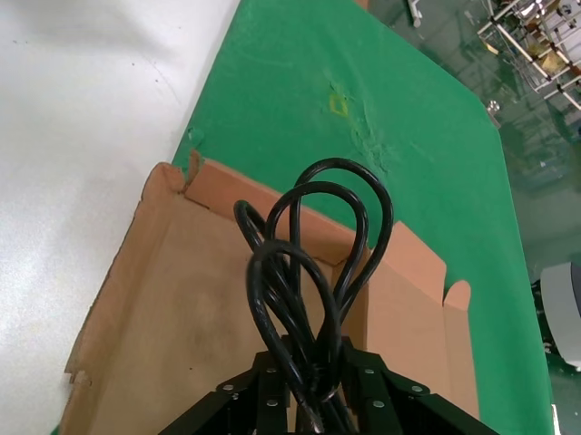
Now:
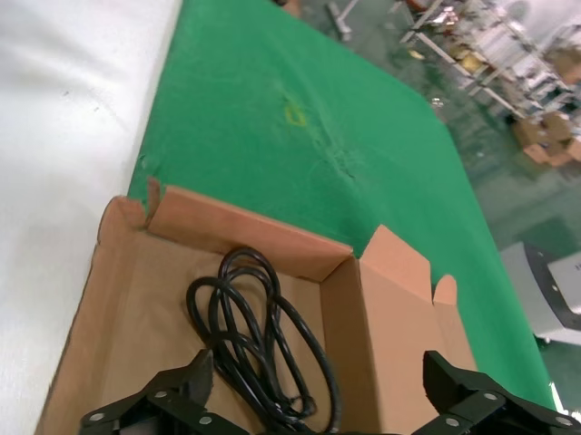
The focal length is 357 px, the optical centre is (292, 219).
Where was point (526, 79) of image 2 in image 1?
out of view
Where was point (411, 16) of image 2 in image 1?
[491, 6]
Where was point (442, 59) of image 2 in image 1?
[519, 56]
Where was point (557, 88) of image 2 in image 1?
out of view
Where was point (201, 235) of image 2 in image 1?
[230, 206]
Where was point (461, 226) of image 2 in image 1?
[491, 235]
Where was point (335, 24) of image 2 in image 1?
[409, 7]
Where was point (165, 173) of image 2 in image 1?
[208, 146]
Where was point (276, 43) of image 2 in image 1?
[333, 30]
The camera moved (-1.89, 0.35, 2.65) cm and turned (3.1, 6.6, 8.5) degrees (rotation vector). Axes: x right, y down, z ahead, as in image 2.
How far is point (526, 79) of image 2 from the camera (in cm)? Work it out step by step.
In image 1: out of view, so can't triangulate
Depth ≈ 431.7 cm
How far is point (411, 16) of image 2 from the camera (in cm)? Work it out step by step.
In image 1: (491, 6)
Lens distortion: small
Without the rotation = (491, 6) rotated by (-3.1, -6.6, -8.5) degrees = (406, 19)
Parallax in x = 406 - 411 = -5 px, too small to triangulate
Depth ≈ 427.2 cm
